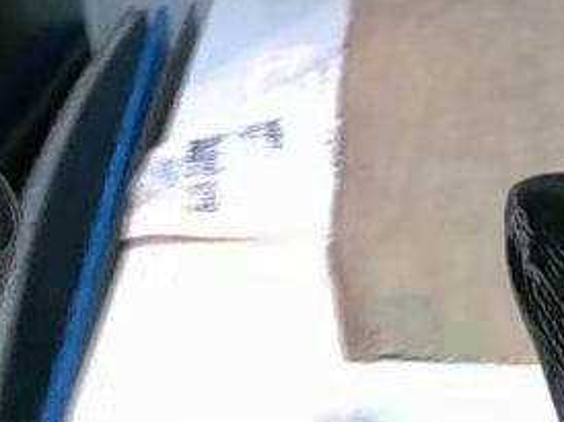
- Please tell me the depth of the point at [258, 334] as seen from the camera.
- 22 cm
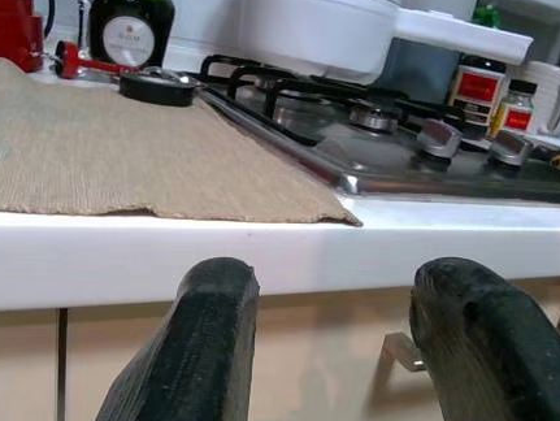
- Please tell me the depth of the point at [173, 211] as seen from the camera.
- 23 cm
